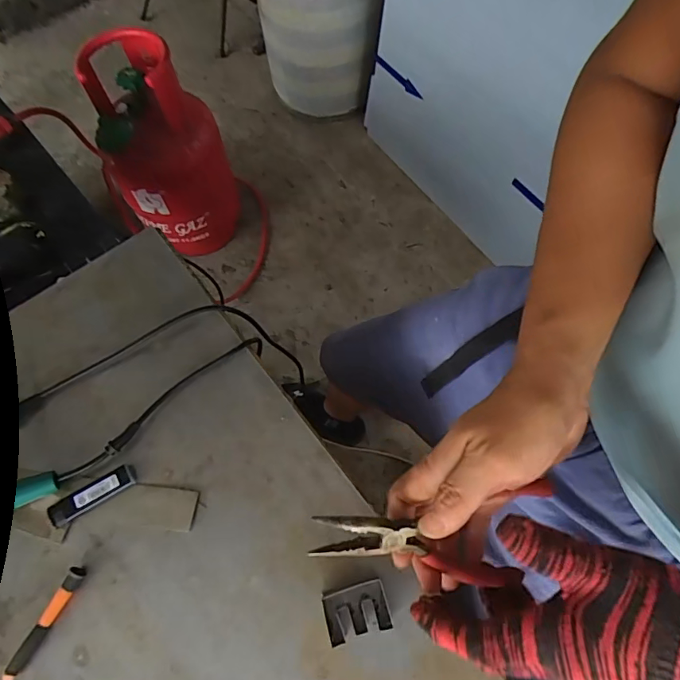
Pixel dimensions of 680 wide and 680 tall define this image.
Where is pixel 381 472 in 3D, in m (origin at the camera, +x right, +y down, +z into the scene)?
(0.105, 0.337, 1.190)

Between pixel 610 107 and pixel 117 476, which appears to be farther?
pixel 117 476

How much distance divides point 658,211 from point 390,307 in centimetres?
107.2

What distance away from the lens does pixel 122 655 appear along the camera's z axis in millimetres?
411

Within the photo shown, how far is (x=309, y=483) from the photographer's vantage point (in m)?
0.465

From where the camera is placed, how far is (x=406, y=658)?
0.408 metres

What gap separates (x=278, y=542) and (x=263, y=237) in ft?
3.844

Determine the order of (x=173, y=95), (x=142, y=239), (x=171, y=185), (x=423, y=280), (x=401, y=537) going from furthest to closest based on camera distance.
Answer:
(x=423, y=280) > (x=171, y=185) > (x=173, y=95) > (x=142, y=239) > (x=401, y=537)

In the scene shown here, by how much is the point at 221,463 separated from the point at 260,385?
0.288 feet

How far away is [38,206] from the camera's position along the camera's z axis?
796mm

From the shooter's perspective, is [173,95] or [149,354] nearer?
[149,354]

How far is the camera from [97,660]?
0.410 m

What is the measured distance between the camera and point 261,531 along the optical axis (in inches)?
17.65

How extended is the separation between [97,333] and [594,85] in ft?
1.704

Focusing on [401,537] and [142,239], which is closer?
[401,537]

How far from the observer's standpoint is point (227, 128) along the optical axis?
64.00 inches

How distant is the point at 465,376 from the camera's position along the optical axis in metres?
0.516

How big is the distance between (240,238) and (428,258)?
23.01 inches

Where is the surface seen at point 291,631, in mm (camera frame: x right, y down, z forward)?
(-43, 258, 415)

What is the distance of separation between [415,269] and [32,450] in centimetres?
113.8

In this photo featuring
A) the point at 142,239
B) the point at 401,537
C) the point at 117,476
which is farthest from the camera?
the point at 142,239

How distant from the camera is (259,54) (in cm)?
179.7

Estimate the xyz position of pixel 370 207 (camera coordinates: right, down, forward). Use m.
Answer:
(0.098, -0.427, 1.514)
